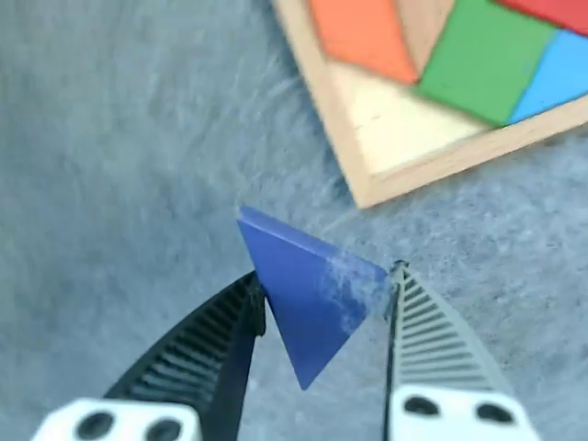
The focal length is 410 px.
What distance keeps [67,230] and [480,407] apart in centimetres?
19.8

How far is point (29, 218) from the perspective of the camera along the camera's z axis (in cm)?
20.7

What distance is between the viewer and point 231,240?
0.636 ft

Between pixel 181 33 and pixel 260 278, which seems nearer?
pixel 260 278

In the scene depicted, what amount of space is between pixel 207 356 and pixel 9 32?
179 millimetres

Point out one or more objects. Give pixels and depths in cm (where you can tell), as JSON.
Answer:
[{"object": "tray", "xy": [433, 165], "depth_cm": 16.7}, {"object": "blue triangle", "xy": [310, 308]}]

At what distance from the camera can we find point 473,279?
0.18 meters

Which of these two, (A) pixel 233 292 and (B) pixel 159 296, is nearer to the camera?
(A) pixel 233 292

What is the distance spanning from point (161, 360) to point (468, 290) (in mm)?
140

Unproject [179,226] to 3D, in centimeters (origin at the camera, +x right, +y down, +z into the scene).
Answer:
(-5.4, 0.2, 19.6)

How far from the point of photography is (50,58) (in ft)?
0.60

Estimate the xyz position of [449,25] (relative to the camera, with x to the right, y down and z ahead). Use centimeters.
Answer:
(5.5, -6.9, 14.7)

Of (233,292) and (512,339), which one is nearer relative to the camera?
(233,292)

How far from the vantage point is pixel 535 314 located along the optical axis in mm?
181

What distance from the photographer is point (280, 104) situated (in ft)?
0.57

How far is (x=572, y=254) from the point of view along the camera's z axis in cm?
17.2

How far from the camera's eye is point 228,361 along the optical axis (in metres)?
0.09

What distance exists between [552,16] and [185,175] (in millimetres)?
153
